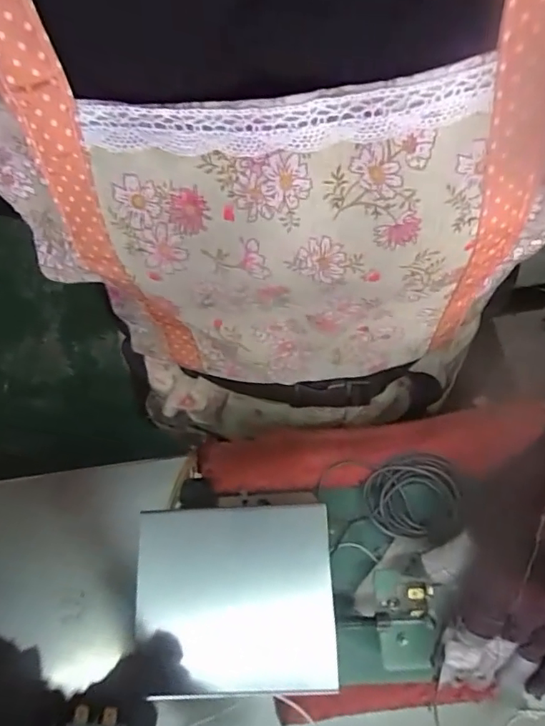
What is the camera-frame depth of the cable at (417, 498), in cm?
42.6
